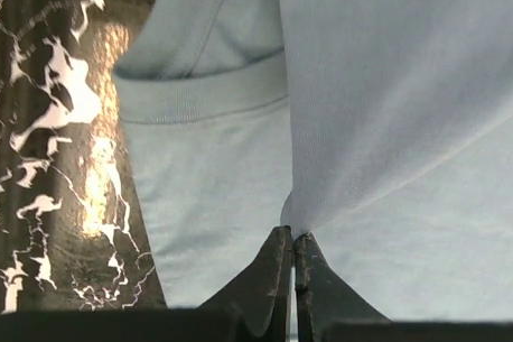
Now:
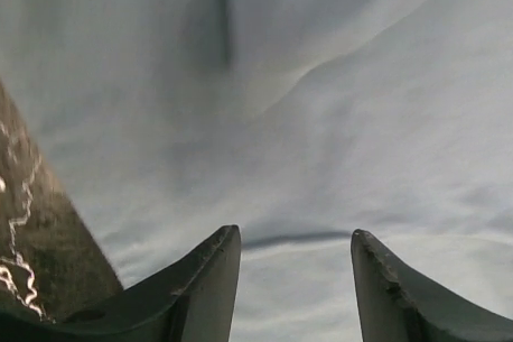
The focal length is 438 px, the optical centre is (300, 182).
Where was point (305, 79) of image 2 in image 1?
[324, 237]
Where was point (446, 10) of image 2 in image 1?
[420, 204]
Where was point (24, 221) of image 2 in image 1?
[131, 304]
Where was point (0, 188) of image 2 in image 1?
[124, 283]
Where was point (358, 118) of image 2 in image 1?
[357, 263]
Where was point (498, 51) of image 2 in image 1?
[455, 229]
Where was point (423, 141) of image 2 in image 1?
[401, 281]
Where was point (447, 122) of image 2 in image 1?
[418, 270]
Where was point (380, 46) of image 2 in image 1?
[375, 221]
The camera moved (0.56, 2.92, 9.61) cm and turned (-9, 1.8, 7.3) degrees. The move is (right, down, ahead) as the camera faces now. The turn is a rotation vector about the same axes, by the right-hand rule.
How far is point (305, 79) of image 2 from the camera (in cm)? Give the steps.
Same point in image 1: (324, 237)
Lens distortion: small
Corrected for the turn = (324, 237) rotated by (9, -1.8, -7.3) degrees = (312, 165)
Parallax in y = 165 - 79 = 86 px
Pixels from centre = 165 - 182 = -17 px
Depth = (focal length * move down - pixels from centre * move ahead) / parallax = (438 * 2.92 - (-17) * 9.61) / 86 = (1278.96 - (-163.37)) / 86 = 1442.33 / 86 = 16.8 cm
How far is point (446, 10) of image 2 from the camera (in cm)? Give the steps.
Same point in image 1: (420, 204)
Lens distortion: small
Corrected for the turn = (420, 204) rotated by (9, -1.8, -7.3) degrees = (404, 121)
Parallax in y = 121 - 10 = 111 px
Pixels from centre = 121 - 182 = -61 px
Depth = (focal length * move down - pixels from centre * move ahead) / parallax = (438 * 2.92 - (-61) * 9.61) / 111 = (1278.96 - (-586.21)) / 111 = 1865.17 / 111 = 16.8 cm
